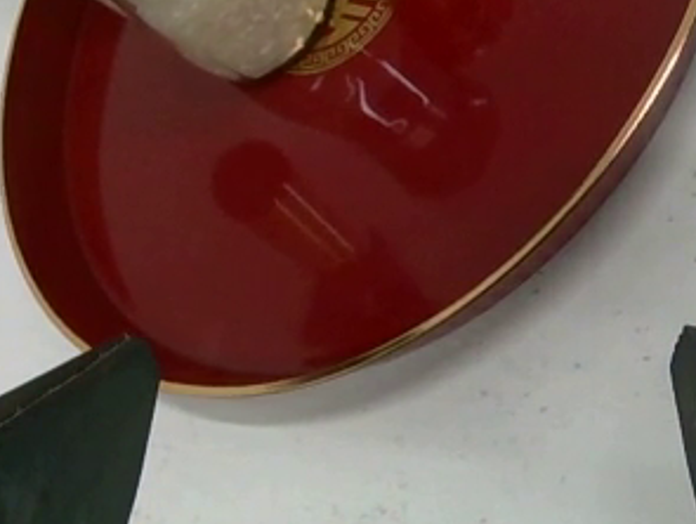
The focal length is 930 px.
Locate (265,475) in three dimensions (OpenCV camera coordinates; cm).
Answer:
(-2.5, 6.5, 29.1)

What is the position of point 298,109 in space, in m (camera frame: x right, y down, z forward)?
(-0.016, -0.053, 0.322)

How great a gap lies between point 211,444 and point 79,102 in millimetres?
170

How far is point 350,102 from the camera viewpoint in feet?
1.012

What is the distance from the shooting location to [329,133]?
31.1 cm

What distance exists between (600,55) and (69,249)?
21.3 centimetres

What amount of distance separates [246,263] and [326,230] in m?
0.033

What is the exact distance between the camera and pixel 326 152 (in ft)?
1.013

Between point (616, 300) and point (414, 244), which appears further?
point (414, 244)

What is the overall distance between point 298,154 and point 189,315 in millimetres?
66

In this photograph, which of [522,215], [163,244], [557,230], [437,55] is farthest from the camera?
[163,244]

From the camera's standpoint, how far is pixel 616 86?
24.9 centimetres

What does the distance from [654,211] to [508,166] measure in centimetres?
4.5

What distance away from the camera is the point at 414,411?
0.871 feet

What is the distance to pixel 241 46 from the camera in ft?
1.035

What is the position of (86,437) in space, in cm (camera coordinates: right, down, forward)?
(-3.4, 2.3, 12.5)

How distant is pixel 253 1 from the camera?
0.304 metres

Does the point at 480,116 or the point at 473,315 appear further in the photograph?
the point at 480,116

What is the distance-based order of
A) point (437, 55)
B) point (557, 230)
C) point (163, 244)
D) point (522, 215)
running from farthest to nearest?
point (163, 244) > point (437, 55) > point (522, 215) > point (557, 230)

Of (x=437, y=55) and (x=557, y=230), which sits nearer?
(x=557, y=230)

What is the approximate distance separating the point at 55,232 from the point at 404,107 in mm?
154

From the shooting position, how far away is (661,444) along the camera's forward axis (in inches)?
8.70

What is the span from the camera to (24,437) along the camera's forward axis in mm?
108
